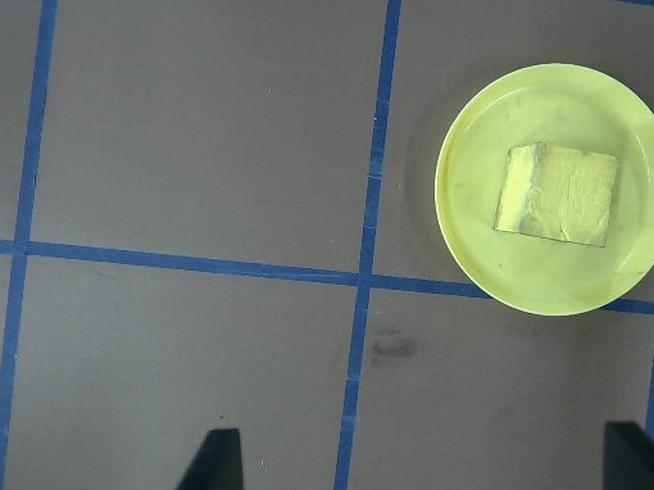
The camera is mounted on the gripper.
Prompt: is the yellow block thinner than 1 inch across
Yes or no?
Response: no

